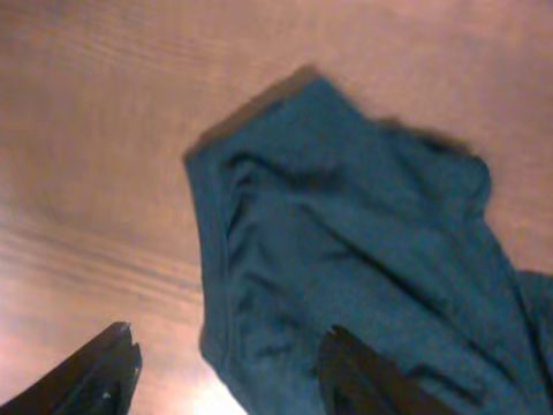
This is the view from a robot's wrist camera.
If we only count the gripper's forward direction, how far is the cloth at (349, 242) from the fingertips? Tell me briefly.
Approx. 0.193 m.
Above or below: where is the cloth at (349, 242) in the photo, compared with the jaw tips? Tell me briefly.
In the photo, the cloth at (349, 242) is above the jaw tips.
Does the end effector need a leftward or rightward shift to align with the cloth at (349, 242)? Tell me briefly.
From what I can see, right.
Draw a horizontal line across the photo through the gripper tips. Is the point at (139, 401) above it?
No.
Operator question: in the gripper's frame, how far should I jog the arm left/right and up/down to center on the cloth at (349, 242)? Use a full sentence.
Move the gripper 0.098 m to the right and 0.082 m down.
